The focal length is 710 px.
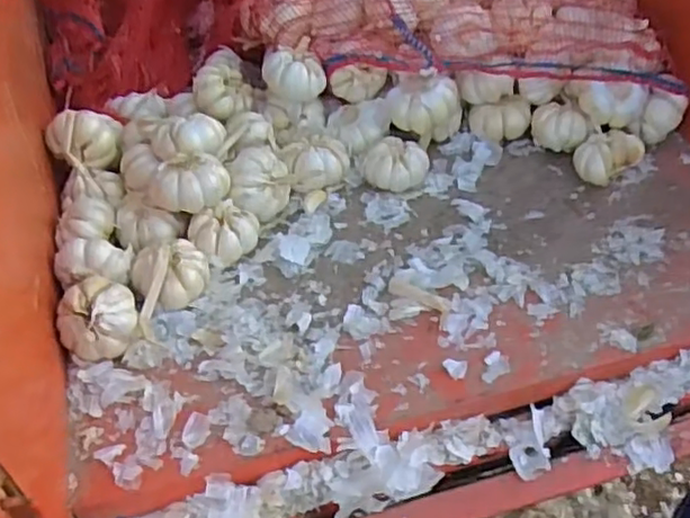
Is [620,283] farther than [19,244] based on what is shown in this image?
Yes

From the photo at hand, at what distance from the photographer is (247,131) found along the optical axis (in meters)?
0.651

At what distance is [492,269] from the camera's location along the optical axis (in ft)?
1.912

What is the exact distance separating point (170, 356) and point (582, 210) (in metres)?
0.380

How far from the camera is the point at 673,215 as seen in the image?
2.062 ft

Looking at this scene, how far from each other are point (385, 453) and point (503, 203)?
11.04 inches

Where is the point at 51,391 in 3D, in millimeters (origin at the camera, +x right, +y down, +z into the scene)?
(-206, 93, 499)

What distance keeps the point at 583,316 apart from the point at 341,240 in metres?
0.211

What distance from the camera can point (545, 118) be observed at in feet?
2.255

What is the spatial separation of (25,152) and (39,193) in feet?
0.122

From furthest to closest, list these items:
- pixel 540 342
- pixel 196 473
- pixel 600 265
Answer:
pixel 600 265 → pixel 540 342 → pixel 196 473

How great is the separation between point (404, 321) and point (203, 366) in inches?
6.17

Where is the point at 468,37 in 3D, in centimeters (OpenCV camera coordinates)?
(11.8, -21.1, 67.7)

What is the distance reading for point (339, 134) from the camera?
68.7 cm

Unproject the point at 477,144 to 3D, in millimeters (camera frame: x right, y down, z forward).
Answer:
(132, -114, 707)

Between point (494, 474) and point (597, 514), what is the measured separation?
1.542 ft

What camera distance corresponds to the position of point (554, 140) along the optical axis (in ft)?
2.245

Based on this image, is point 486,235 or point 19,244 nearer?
point 19,244

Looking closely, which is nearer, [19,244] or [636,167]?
[19,244]

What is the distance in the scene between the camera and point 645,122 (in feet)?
2.220

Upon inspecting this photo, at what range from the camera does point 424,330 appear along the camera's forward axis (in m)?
0.544

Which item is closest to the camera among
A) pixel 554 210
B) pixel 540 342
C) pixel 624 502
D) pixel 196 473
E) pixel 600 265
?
pixel 196 473

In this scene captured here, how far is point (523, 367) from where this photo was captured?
517 millimetres
